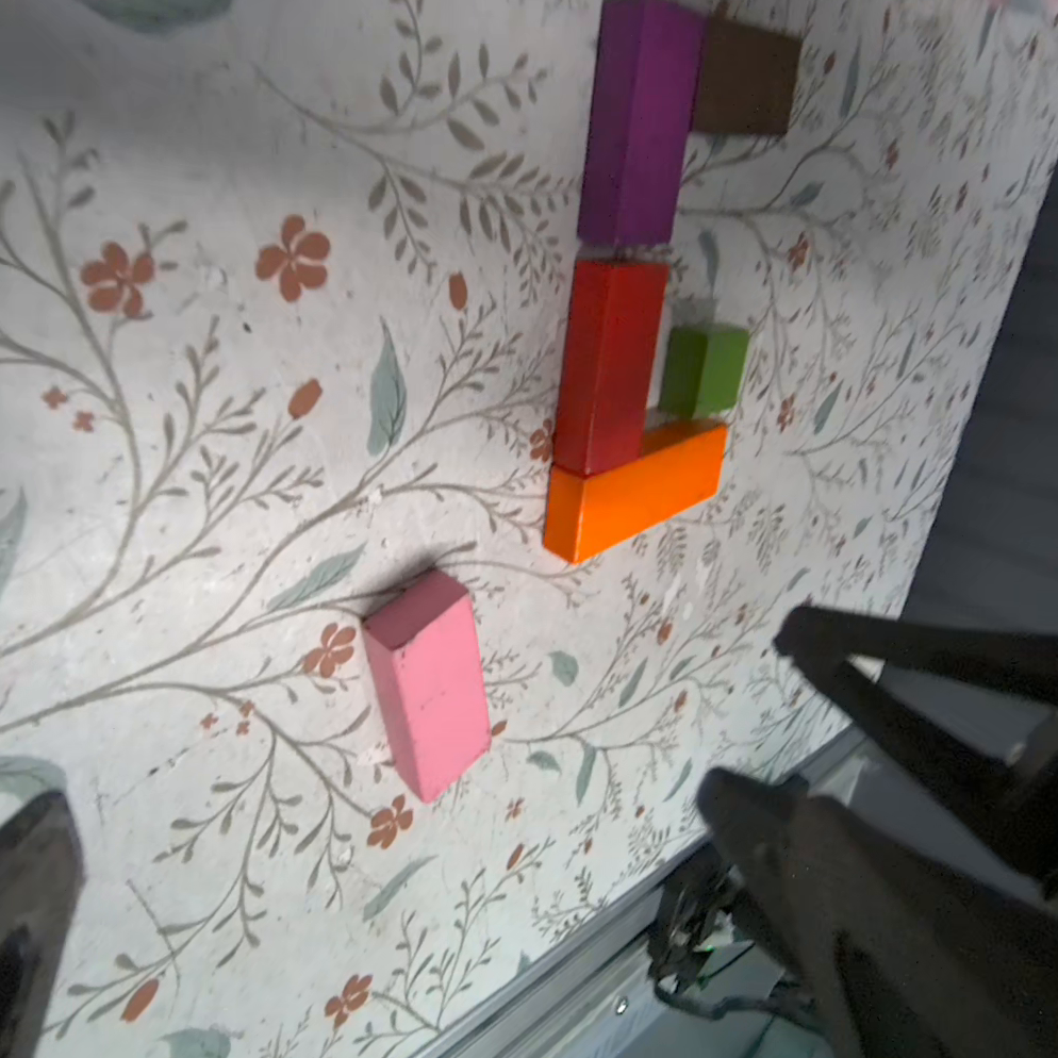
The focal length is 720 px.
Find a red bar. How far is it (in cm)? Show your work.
Pixel: (622, 291)
Opposite edges: (590, 474), (623, 262)
Size in the image = √((623 - 590)² + (474 - 262)²) = 215 px
Actual size ≈ 6.0 cm
Depth = focal length × actual size / size in the image = 720 × 6.0 / 215 = 20.1 cm
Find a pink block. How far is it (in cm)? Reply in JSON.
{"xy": [423, 655], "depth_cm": 18.7}
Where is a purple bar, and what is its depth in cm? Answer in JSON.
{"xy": [649, 38], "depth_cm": 18.1}
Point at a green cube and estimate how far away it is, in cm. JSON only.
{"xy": [707, 349], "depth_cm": 24.7}
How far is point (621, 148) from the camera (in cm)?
18.9
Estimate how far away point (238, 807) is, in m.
0.181
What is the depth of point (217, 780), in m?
0.174
